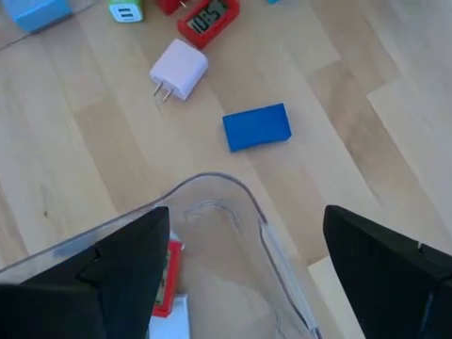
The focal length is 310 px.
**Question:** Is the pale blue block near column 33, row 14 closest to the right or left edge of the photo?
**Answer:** left

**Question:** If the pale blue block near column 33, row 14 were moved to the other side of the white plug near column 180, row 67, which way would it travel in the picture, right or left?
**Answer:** right

